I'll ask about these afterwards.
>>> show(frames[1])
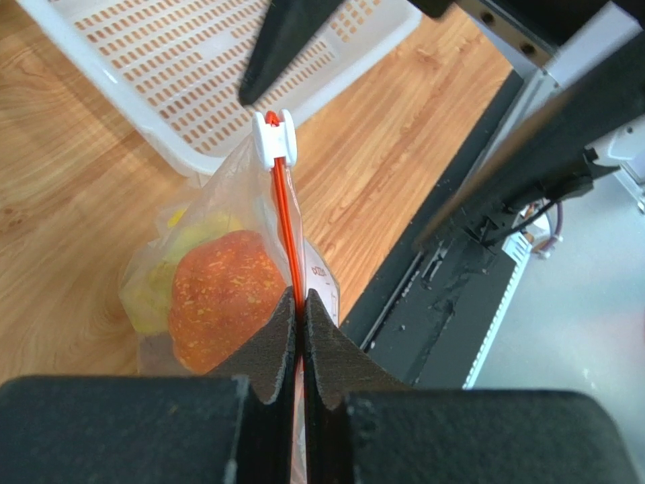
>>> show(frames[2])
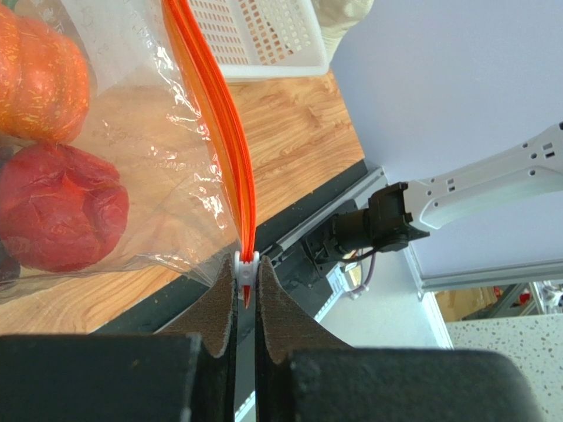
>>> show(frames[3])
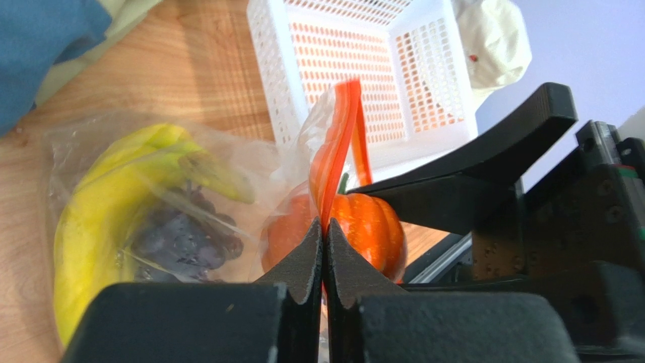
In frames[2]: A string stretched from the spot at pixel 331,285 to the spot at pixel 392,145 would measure 388mm.
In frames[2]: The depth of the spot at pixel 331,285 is 606mm.
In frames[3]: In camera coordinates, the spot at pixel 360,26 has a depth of 501mm.
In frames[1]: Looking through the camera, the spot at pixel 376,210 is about 507mm away.
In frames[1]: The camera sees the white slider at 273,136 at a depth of 114mm.
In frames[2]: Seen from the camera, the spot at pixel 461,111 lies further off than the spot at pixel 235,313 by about 668mm.
